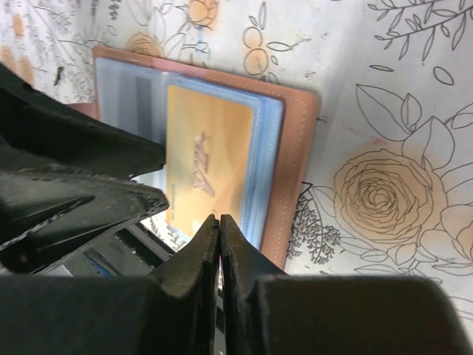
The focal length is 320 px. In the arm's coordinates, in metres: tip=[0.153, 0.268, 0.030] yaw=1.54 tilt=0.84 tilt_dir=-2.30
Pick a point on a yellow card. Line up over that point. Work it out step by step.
Yellow card: pixel (208, 121)
Where the gripper would land: (242, 208)
Gap right in the picture ≈ -0.021 m
Gap up in the picture ≈ 0.040 m
Picture right, in the arm's axes = (cos(yaw), sin(yaw)) = (cos(1.54), sin(1.54)) = (0.031, 1.000)
Picture up, in the arm's axes = (-sin(yaw), cos(yaw)) = (-1.000, 0.031)
Move = gap right × picture right + gap up × picture up = -0.021 × (0.031, 1.000) + 0.040 × (-1.000, 0.031) = (-0.041, -0.020) m
Goal = tip + move = (0.153, 0.268) + (-0.041, -0.020) = (0.112, 0.248) m
Distance to move = √((-0.041)² + (-0.020)²) = 0.046 m
Lined up already (within 0.02 m)? 0.046 ≥ 0.02, so no
